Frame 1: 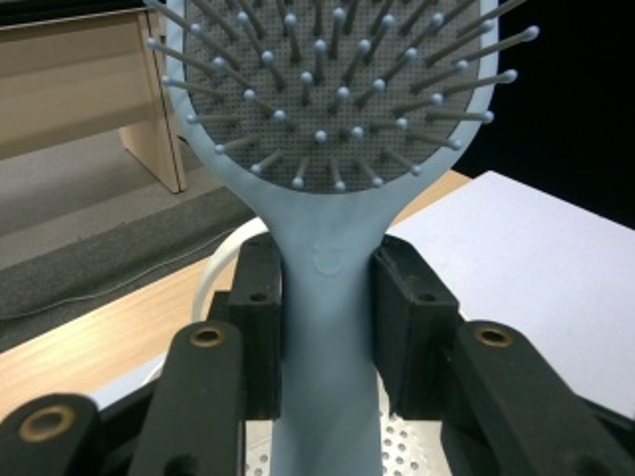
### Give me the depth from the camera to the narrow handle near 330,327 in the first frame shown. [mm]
93

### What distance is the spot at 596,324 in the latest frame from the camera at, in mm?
352

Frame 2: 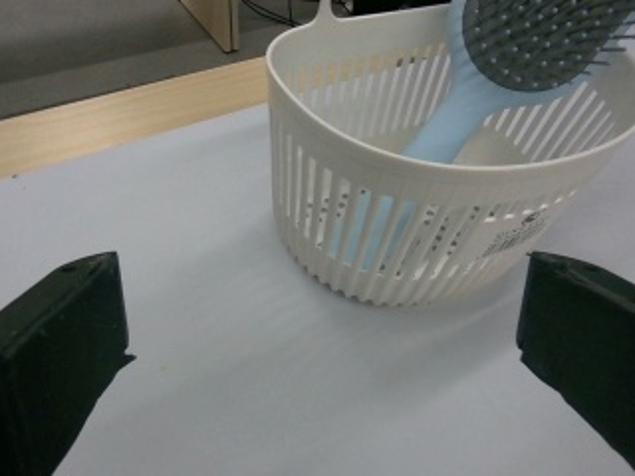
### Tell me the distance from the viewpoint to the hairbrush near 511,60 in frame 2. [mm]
195

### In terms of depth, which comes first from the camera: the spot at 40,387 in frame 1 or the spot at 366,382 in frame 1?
spot at 366,382 in frame 1

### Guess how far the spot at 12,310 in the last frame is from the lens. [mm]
65

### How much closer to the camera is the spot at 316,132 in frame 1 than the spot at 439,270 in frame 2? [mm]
110

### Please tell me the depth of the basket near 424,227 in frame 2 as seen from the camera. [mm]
172

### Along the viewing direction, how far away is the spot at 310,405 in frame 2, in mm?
191

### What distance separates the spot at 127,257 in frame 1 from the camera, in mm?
1418

